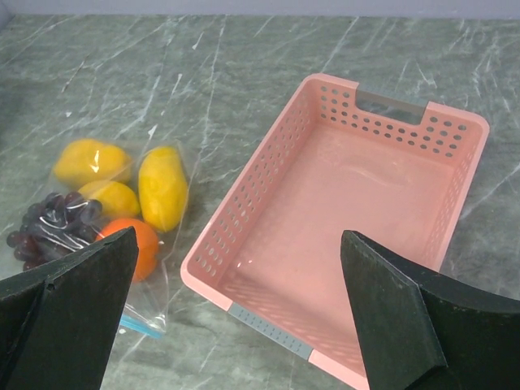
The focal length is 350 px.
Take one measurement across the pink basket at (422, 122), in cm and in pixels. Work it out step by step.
Real size ≈ 21.0 cm
Edges: (249, 160), (440, 265)
Size in pixels = √((440 - 249)² + (265 - 160)²) = 218 px
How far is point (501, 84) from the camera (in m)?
0.480
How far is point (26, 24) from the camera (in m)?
0.786
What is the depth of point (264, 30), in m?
0.625
